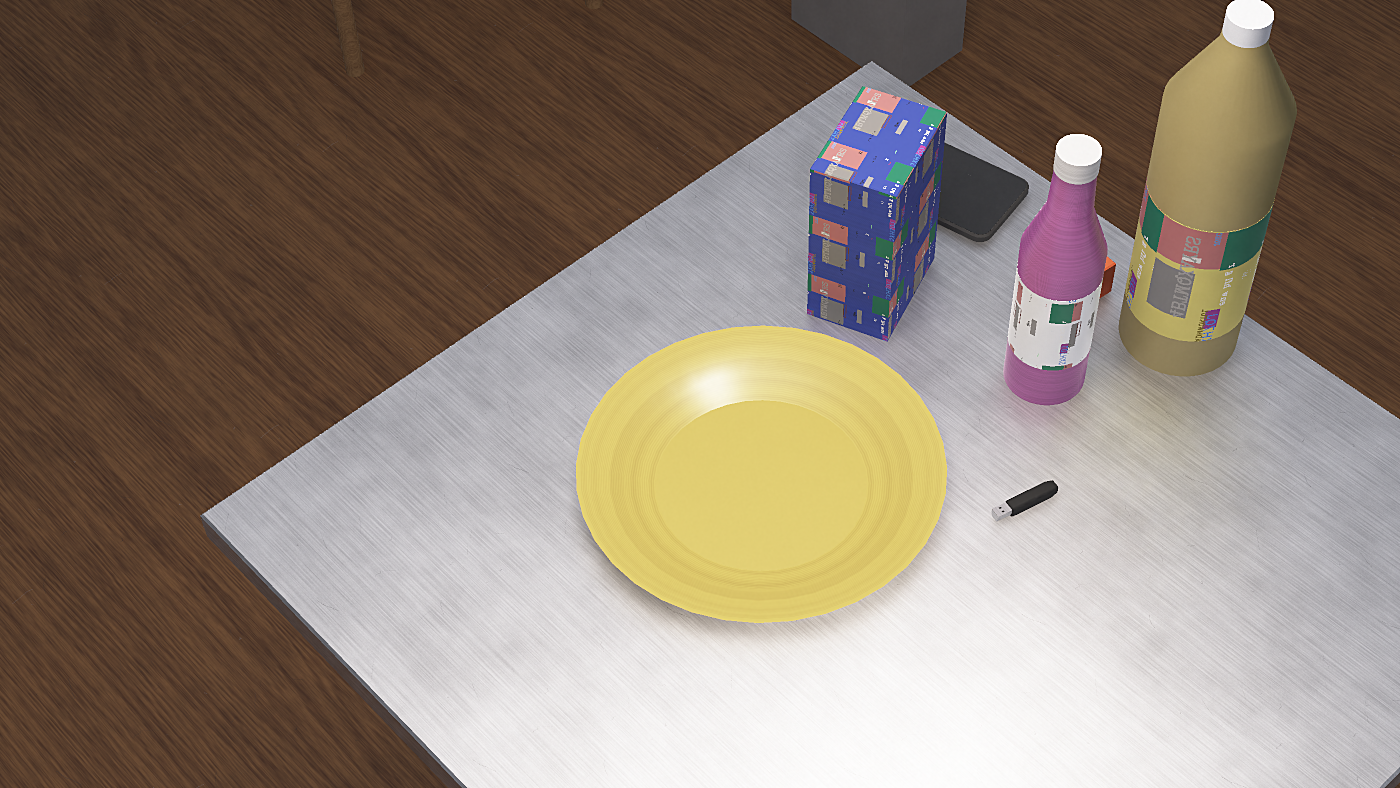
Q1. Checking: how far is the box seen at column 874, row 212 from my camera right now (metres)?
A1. 1.50 m

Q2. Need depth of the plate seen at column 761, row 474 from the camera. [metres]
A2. 1.52 m

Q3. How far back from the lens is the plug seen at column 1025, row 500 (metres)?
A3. 1.49 m

